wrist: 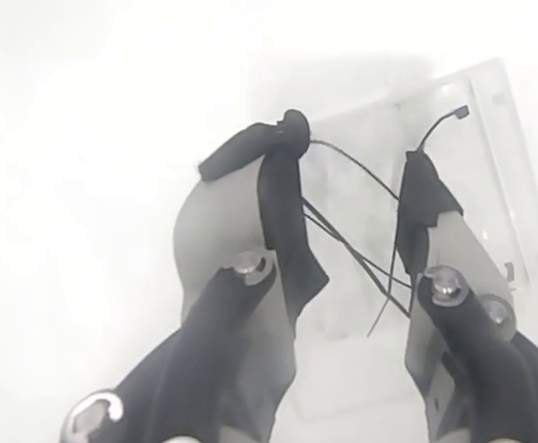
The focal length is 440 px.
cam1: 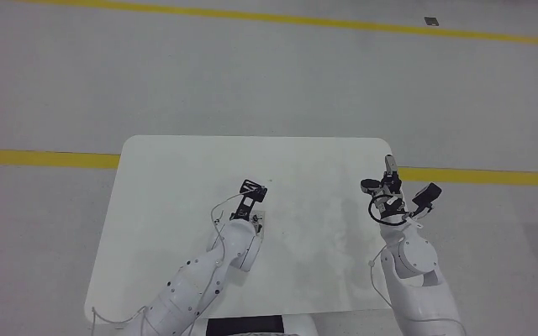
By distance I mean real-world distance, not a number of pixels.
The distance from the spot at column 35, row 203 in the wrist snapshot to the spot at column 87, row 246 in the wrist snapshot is 2.8 centimetres.
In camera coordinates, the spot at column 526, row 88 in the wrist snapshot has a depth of 14.2 centimetres.
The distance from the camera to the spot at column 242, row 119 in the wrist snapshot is 17.4 centimetres.
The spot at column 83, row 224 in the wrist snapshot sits 20.7 centimetres from the camera.
